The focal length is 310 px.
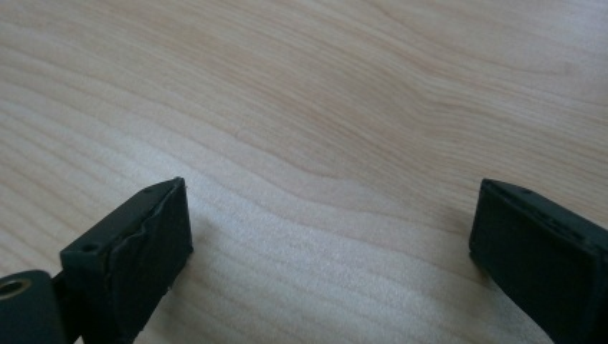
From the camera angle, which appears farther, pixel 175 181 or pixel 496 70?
pixel 496 70

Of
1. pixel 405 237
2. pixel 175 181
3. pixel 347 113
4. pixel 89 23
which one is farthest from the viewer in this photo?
pixel 89 23

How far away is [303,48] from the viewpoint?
5.47 inches

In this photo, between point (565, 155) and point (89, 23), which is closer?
point (565, 155)

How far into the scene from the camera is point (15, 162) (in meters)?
0.11

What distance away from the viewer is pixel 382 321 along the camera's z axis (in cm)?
9.1

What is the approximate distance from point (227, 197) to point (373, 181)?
0.05 metres

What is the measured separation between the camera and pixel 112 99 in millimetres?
125

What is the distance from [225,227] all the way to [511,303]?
0.09m

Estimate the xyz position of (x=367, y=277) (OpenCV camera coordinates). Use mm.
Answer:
(20, 33, 96)

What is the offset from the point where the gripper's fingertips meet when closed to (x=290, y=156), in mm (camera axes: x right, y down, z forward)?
(-14, -12, 2)

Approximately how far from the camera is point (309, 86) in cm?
12.9

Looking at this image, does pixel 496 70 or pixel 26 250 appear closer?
pixel 26 250

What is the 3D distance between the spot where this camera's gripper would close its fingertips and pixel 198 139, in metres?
0.05

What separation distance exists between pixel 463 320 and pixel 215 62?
13.2cm

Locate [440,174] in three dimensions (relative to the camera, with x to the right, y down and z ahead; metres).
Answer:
(0.049, 0.001, 0.112)

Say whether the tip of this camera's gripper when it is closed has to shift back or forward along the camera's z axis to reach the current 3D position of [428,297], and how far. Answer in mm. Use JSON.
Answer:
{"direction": "back", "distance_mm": 18}

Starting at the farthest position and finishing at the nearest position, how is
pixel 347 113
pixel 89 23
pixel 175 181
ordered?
pixel 89 23 → pixel 347 113 → pixel 175 181

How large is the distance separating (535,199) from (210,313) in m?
0.09

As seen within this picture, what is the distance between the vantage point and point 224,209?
105mm

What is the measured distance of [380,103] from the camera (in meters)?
0.12

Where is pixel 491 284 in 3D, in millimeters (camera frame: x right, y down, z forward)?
(58, 35, 96)

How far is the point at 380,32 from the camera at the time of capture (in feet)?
0.47

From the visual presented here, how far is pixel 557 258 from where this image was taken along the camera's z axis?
6.1 centimetres

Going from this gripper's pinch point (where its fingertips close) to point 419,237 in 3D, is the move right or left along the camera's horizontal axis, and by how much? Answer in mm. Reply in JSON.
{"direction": "right", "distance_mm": 29}

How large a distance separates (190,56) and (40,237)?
8.8 cm

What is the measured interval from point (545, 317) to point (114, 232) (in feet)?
0.29
